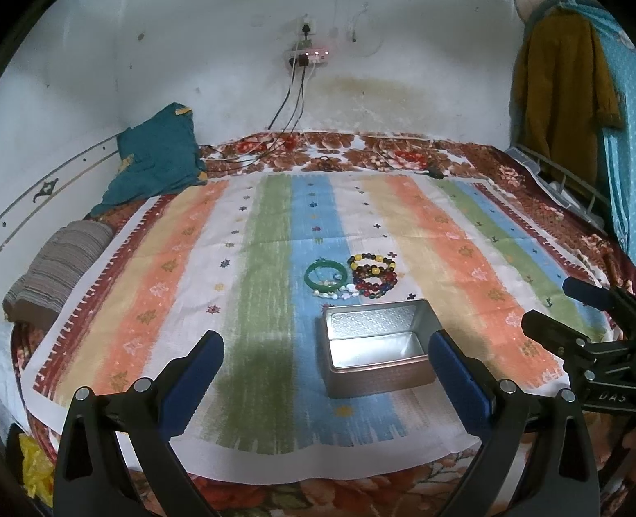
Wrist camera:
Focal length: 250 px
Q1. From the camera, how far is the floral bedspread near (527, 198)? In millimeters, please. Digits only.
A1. 792

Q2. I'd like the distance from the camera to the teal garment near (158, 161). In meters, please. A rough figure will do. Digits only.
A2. 0.78

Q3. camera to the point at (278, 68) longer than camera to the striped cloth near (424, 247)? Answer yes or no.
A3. Yes.

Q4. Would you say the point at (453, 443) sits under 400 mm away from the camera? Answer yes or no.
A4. Yes.

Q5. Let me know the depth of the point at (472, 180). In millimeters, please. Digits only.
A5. 885

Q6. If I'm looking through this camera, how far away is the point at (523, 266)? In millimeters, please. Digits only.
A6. 461

